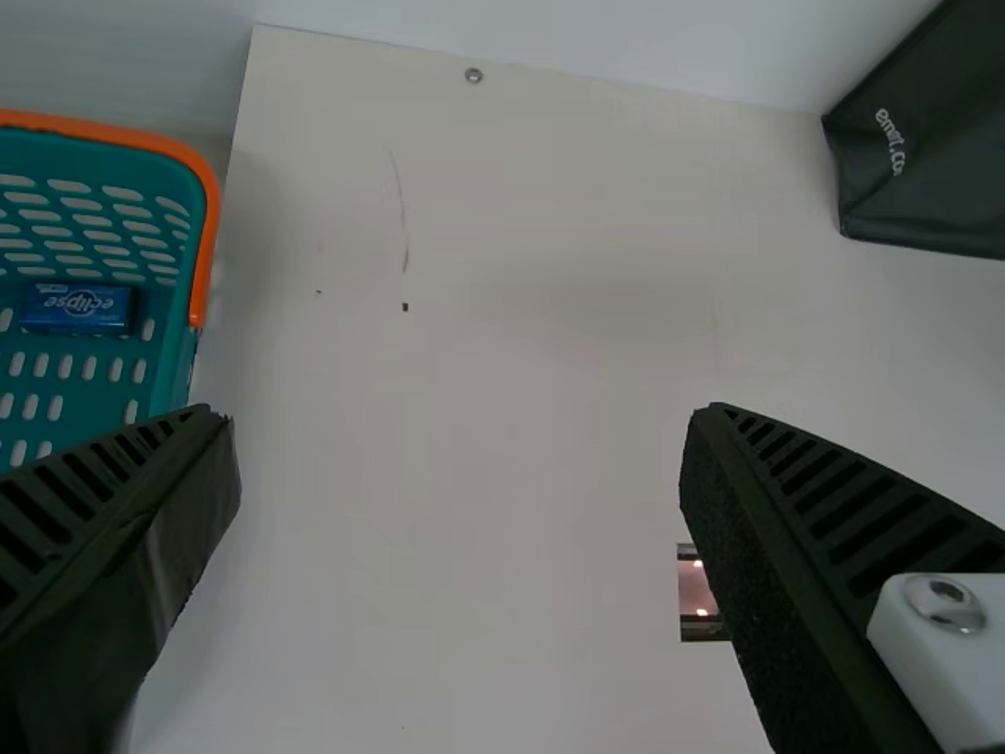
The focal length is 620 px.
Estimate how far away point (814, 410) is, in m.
0.45
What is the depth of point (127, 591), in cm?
7.7
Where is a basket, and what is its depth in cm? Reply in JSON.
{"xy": [176, 173], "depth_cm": 37.0}
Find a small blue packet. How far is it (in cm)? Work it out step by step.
Location: (74, 310)
Endpoints: (76, 333), (77, 282)
Apparent span = √((77 - 76)² + (333 - 282)²) = 51 px
True span ≈ 4.2 cm
Distance from the camera = focal length · true span / apparent span = 620 · 4.2 / 51 = 51.1 cm
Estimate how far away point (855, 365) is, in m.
0.47
